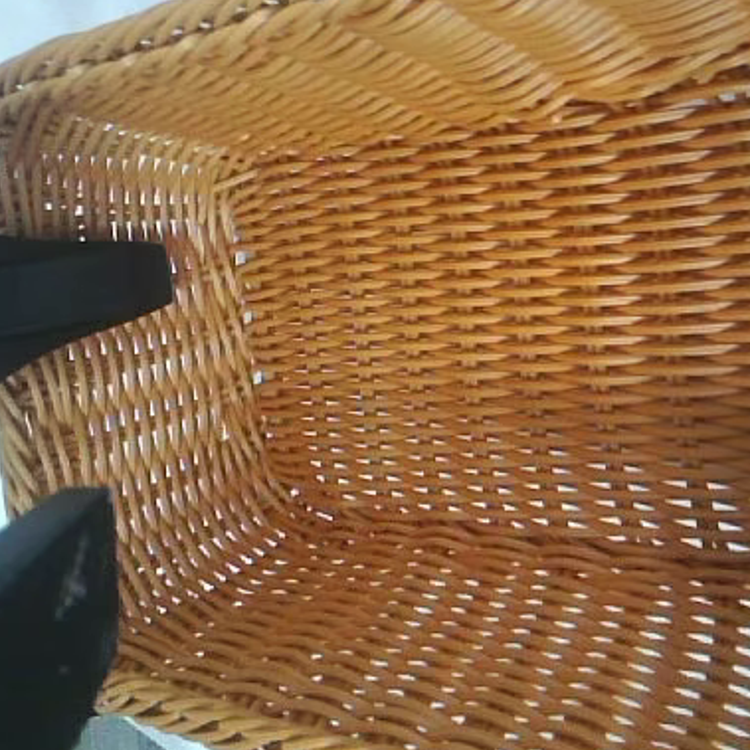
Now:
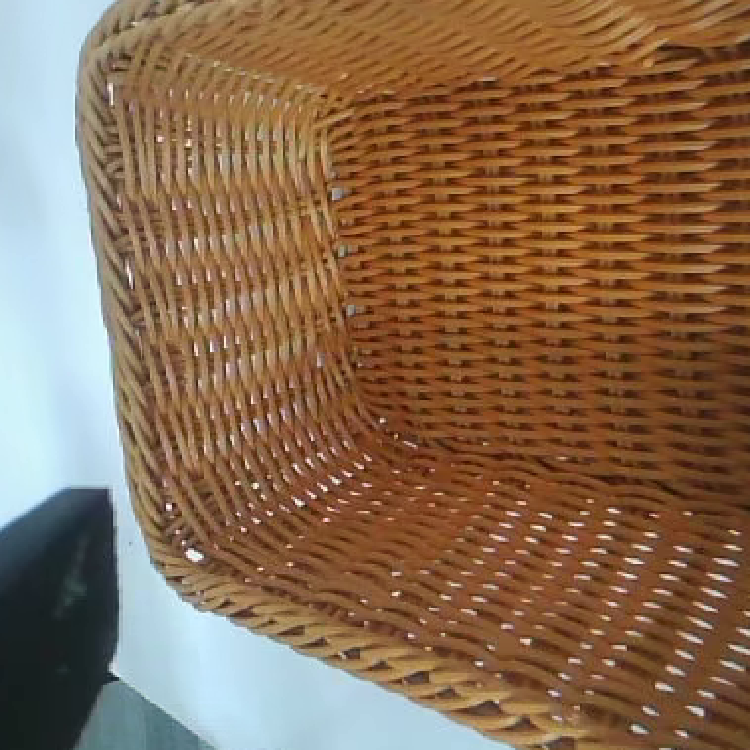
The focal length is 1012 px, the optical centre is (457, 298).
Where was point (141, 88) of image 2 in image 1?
[27, 153]
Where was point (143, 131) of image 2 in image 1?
[29, 198]
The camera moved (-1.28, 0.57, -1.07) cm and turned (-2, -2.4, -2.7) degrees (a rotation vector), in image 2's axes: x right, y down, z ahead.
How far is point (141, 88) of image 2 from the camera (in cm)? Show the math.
In image 1: (27, 153)
Lens distortion: small
With the camera's turn undone = (27, 153) rotated by (2, 2.4, 2.7) degrees = (82, 101)
Disparity in x = 82 - 141 = -59 px
Pixels from centre = 82 - 457 = -375 px
Depth = (focal length * move right - pixels from centre * move ahead) / disparity = (1012 * (-1.28) - (-375) * (-1.07)) / (-59) = (-1295.36 - 401.25) / (-59) = -1696.61 / (-59) = 28.8 cm
